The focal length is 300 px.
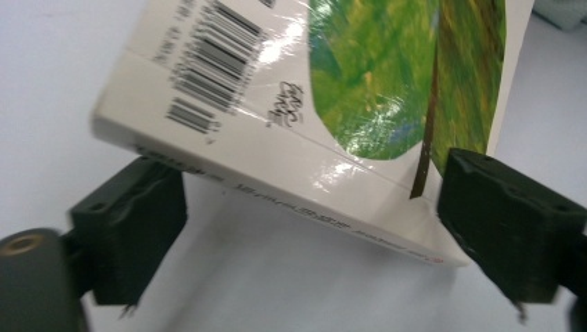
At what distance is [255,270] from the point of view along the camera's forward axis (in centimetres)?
11.3

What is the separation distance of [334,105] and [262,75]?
2.4 cm

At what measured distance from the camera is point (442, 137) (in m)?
0.109

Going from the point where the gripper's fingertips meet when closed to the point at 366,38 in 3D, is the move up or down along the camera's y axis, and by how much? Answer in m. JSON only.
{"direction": "up", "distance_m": 0.038}

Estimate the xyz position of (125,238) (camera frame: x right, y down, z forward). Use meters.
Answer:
(-0.035, 0.015, 0.062)

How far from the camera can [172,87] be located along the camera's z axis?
7.5 centimetres

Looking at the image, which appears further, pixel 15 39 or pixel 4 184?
pixel 15 39

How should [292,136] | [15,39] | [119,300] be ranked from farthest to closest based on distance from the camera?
[15,39]
[292,136]
[119,300]

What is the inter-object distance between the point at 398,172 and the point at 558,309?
3.26 inches

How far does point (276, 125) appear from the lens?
8.5cm

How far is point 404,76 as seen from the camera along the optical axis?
10.4cm

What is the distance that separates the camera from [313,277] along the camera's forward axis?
11.5 cm

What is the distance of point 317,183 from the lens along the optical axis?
0.290 feet

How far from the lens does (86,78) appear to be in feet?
0.470

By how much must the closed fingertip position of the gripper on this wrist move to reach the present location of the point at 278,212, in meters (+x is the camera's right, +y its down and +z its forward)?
(-0.011, 0.024, 0.017)

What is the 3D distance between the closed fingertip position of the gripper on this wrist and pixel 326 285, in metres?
0.051

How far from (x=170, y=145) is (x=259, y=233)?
0.191ft

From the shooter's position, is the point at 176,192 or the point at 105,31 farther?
the point at 105,31

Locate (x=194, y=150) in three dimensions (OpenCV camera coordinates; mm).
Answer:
(-25, -4, 76)

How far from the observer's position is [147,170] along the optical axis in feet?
0.248

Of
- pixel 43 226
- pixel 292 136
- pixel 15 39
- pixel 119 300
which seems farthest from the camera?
pixel 15 39

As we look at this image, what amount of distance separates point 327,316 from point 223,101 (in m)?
0.084

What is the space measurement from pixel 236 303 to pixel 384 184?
6.7cm

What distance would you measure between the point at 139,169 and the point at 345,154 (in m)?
0.058

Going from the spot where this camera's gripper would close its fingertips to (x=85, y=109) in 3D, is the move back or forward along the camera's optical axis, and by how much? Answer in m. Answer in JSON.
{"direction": "forward", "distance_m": 0.027}

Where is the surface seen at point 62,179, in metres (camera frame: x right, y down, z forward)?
(-0.092, 0.005, 0.119)

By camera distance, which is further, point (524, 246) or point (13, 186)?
point (13, 186)
